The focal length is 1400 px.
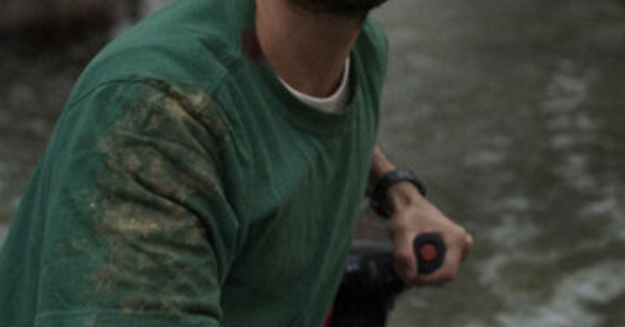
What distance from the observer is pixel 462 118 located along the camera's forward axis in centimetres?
1140

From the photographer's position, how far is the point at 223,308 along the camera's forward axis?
2.15 metres

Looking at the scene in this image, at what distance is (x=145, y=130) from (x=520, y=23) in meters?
15.9

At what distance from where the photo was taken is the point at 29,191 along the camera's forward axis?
2126 mm

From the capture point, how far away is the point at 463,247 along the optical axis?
8.67 feet

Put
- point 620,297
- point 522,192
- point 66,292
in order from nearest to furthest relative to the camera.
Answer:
point 66,292, point 620,297, point 522,192

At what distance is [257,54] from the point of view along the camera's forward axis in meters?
2.11

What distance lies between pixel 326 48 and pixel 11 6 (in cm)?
1347

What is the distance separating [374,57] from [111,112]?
2.35 feet

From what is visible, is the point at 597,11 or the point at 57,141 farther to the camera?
the point at 597,11

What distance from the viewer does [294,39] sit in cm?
214

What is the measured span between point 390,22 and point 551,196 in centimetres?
972

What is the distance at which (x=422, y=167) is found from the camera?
31.1 feet

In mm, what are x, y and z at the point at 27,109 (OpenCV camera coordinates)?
(-2379, -454, 11707)

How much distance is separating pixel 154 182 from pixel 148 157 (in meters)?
0.03

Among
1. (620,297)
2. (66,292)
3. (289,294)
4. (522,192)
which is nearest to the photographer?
(66,292)

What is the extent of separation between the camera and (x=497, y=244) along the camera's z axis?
25.6ft

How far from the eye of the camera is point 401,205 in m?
2.74

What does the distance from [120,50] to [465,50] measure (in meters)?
13.5

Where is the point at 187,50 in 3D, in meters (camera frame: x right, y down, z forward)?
(-0.18, -0.16, 2.02)

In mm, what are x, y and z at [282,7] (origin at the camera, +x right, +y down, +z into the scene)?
(-46, -238, 2133)

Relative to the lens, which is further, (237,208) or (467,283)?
(467,283)
